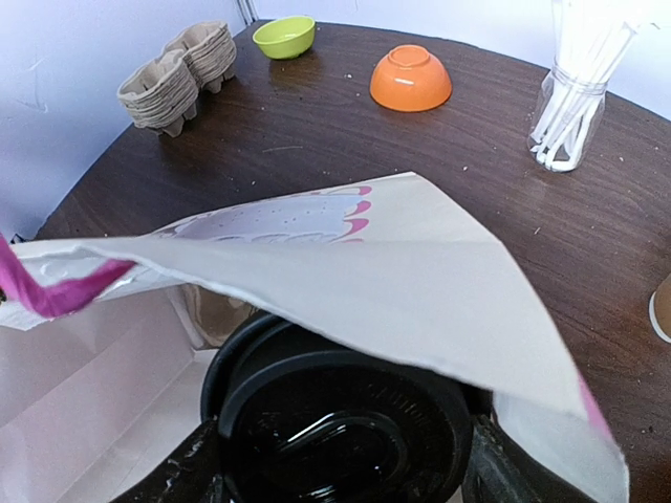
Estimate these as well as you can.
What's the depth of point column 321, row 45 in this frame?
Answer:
~57.9 cm
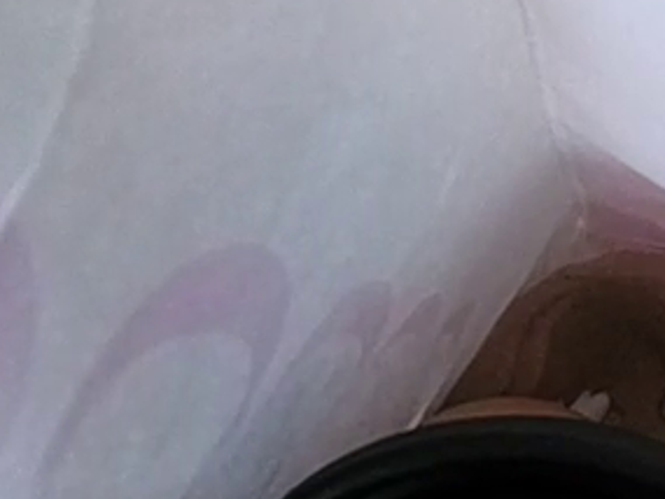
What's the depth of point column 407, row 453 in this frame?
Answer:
~8.9 cm
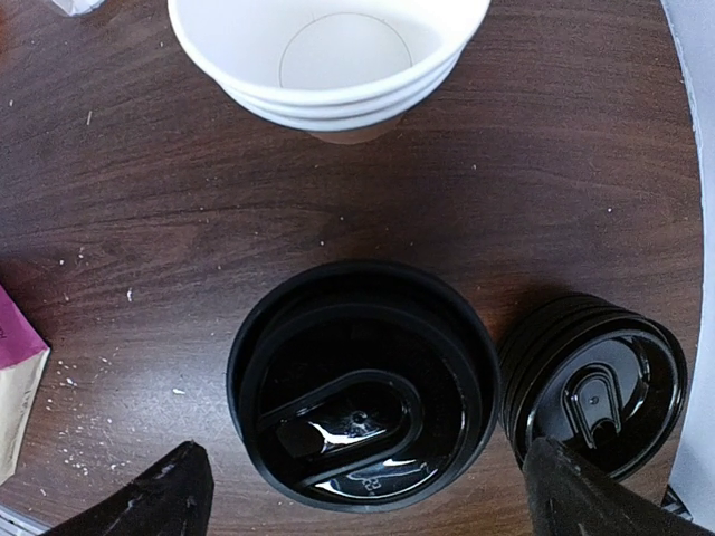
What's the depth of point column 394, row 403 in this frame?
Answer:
~10.2 cm
